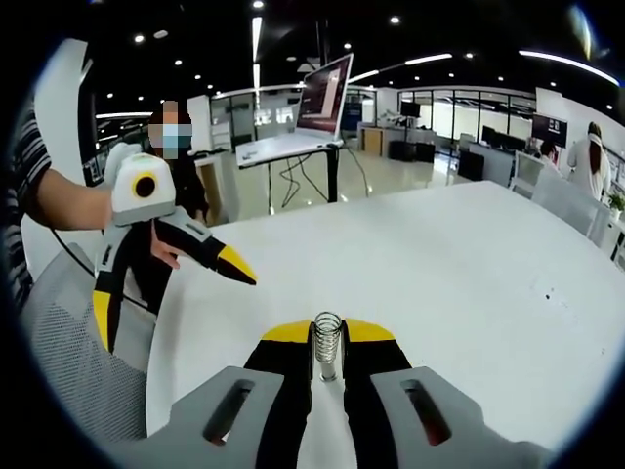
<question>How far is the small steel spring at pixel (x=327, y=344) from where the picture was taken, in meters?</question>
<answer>I'd say 0.117 m.</answer>
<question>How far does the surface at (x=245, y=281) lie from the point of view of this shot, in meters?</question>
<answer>0.192 m, roughly.</answer>
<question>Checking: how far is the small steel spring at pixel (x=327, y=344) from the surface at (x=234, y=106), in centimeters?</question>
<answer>They're about 548.8 cm apart.</answer>
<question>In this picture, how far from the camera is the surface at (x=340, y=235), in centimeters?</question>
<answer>39.1 cm.</answer>
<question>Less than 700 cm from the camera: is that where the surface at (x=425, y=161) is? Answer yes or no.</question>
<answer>yes</answer>
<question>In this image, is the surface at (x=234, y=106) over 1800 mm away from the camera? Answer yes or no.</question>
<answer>yes</answer>
